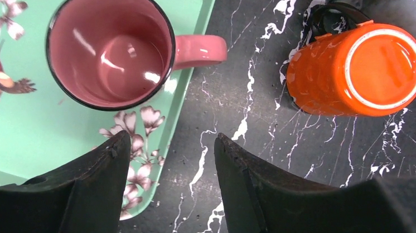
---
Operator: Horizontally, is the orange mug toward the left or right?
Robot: right
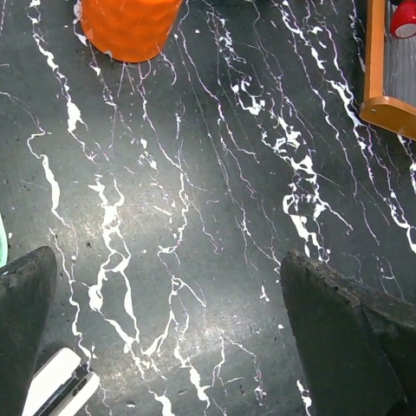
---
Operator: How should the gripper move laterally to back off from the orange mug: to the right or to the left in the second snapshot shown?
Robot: right
